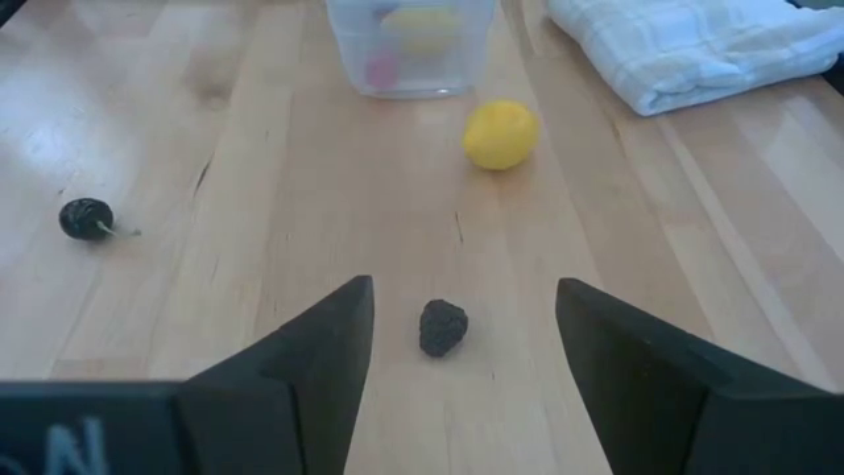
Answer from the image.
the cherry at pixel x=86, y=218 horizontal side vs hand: left
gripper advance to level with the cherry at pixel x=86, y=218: 133 millimeters
